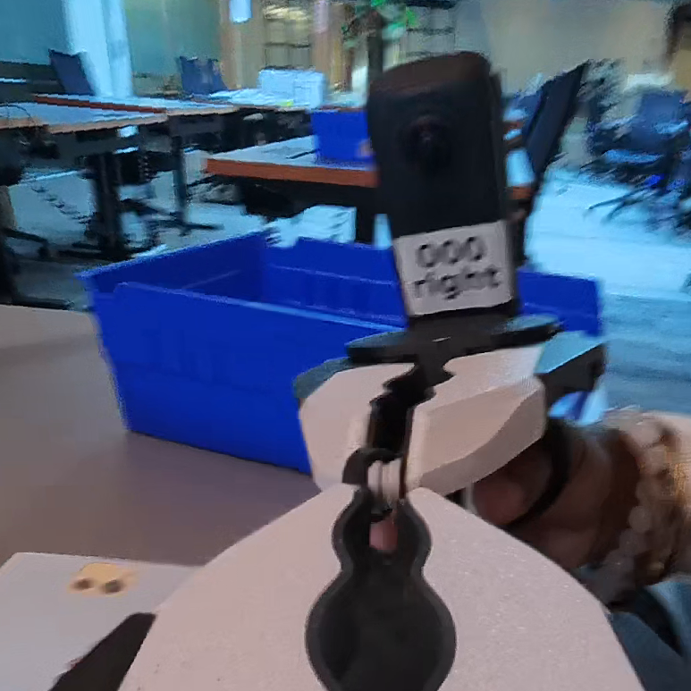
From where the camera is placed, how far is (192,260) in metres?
0.563

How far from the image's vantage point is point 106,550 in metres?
0.357

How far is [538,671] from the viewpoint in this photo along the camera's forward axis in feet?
0.253

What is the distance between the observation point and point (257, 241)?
0.628 meters

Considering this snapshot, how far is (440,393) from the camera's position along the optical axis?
0.177 metres

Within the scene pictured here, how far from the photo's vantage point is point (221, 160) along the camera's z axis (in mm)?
1900

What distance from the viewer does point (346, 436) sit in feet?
0.532

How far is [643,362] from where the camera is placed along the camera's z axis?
319.2 cm

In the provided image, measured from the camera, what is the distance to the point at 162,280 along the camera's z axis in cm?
53.6
